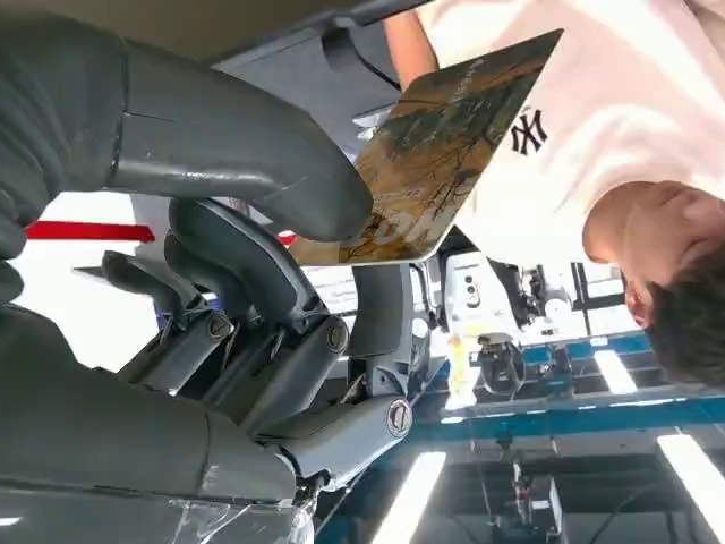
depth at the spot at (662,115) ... 60 centimetres
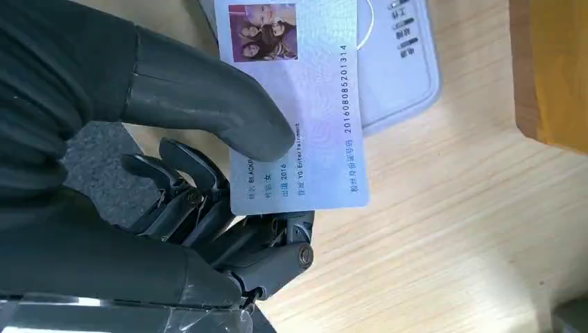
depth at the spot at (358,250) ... 21 centimetres
